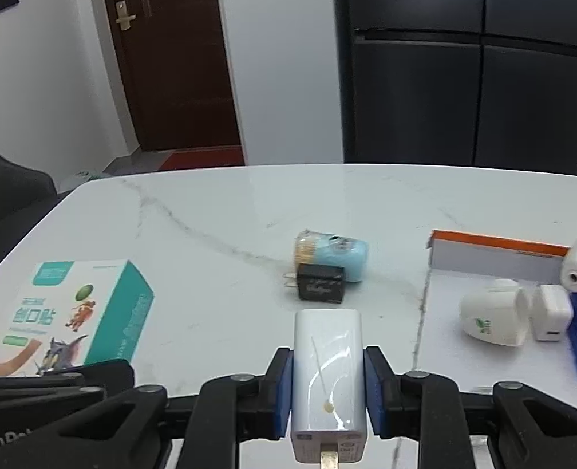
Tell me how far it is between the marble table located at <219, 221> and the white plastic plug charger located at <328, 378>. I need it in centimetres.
46.7 cm

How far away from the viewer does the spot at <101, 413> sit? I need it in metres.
0.080 m

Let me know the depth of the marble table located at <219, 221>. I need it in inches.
22.5 in

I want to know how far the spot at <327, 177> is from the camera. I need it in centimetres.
63.5 cm

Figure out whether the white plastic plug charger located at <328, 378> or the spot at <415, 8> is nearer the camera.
the white plastic plug charger located at <328, 378>

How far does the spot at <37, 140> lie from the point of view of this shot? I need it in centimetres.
183.3 cm

